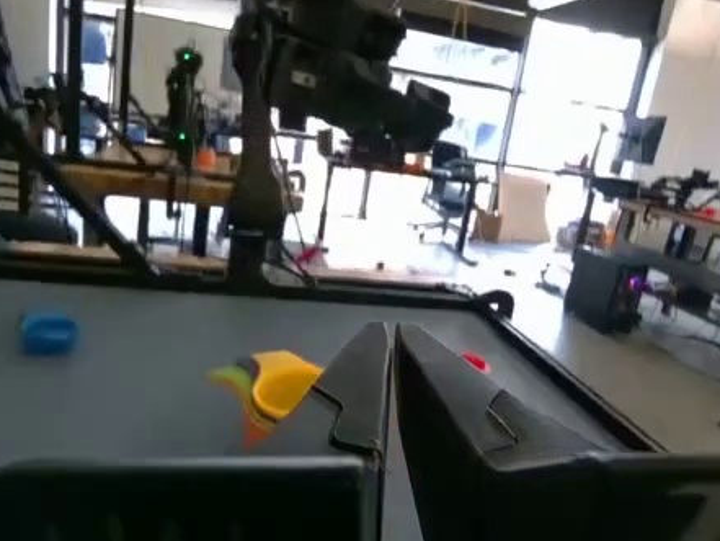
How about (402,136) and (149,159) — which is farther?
(149,159)

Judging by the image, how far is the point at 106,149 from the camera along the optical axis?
8.490 feet

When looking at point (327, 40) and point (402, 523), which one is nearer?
point (402, 523)

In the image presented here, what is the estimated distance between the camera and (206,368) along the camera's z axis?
57.2cm

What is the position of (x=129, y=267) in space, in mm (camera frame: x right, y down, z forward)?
(-342, -5, 776)

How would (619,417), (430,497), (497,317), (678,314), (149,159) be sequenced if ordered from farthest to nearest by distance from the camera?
(678,314), (149,159), (497,317), (619,417), (430,497)

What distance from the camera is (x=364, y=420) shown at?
0.066 metres

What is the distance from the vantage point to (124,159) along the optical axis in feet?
7.903

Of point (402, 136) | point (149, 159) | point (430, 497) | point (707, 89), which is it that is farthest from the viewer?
point (707, 89)

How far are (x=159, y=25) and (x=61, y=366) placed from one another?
3.825 m

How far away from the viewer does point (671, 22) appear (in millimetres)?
4788

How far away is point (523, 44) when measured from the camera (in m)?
4.954

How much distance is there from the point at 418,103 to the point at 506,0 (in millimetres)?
5247

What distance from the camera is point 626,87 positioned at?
5.013 meters

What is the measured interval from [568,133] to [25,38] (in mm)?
4498

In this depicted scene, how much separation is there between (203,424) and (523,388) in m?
0.386

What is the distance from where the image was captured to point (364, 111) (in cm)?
43.2

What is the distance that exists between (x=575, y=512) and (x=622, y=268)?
3.973m

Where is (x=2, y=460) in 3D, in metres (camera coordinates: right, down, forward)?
(-0.261, 0.138, 0.379)

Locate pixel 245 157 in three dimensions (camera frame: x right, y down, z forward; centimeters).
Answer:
(-16.1, -15.8, 73.8)

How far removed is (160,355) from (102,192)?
1.820m

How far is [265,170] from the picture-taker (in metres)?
0.744
